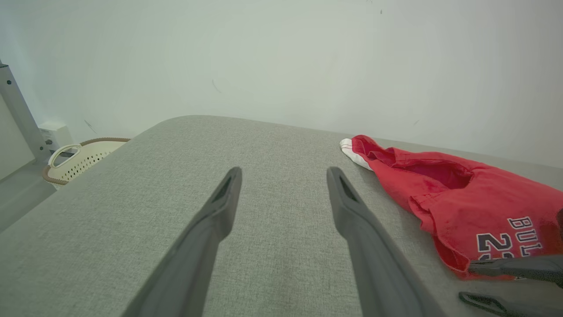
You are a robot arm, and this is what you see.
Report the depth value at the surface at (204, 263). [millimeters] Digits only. 67
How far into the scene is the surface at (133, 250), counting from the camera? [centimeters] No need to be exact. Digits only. 18
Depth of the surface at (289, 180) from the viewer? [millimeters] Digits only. 268
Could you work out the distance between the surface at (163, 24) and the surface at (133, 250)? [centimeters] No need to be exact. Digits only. 56
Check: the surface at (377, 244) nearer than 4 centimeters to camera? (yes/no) No.
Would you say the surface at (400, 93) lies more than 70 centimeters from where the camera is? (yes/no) No.
